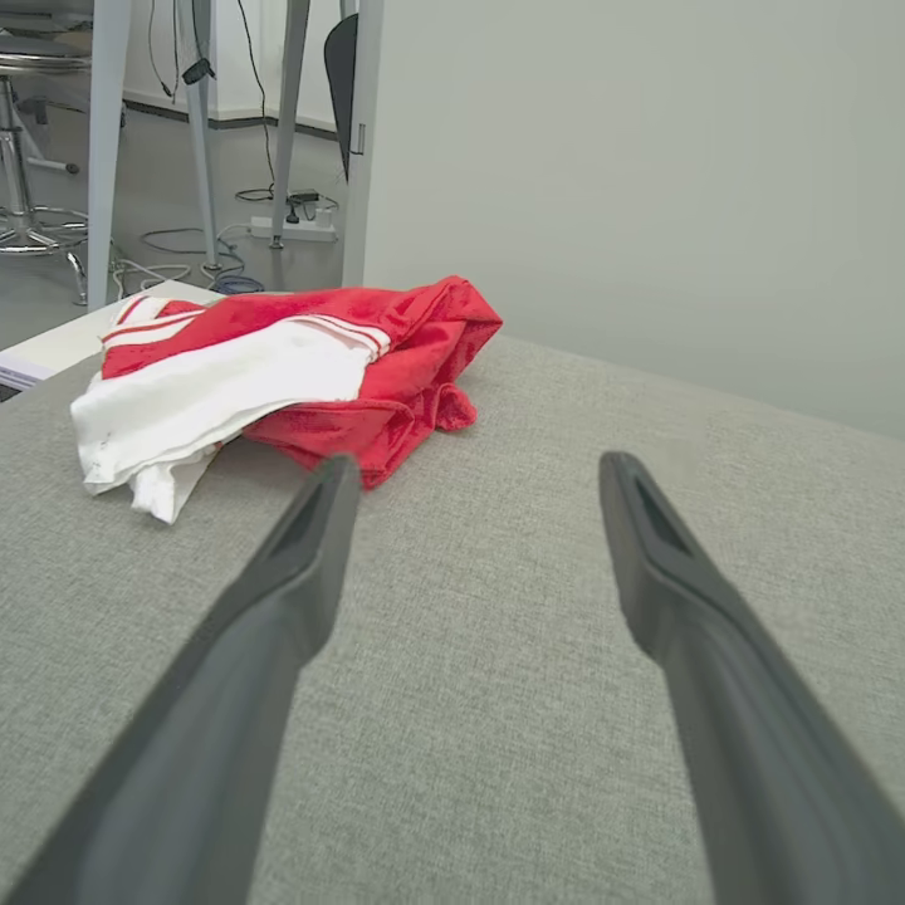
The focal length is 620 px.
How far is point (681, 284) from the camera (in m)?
0.677
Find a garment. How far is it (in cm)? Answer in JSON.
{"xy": [318, 372], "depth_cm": 28.9}
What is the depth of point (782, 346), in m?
0.670
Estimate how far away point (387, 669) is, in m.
0.230
